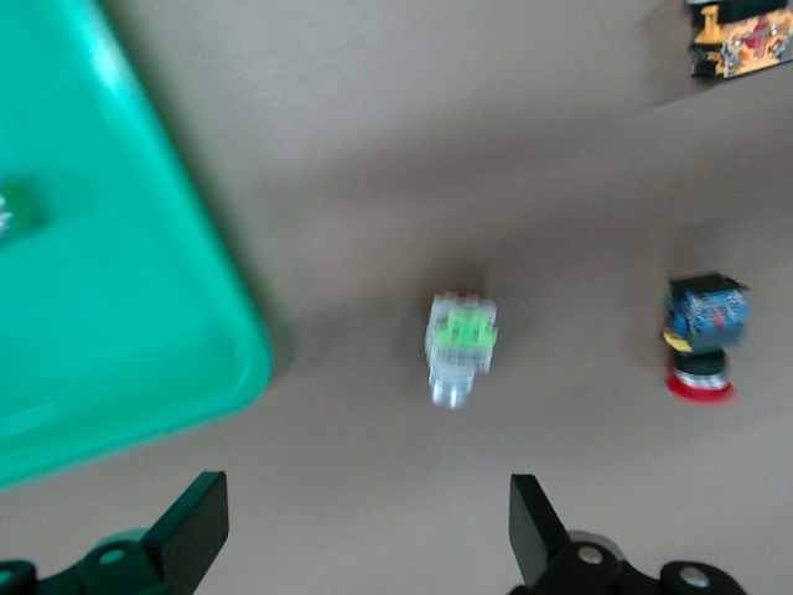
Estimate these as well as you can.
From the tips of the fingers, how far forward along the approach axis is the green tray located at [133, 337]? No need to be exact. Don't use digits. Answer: Twelve centimetres
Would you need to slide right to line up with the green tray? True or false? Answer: False
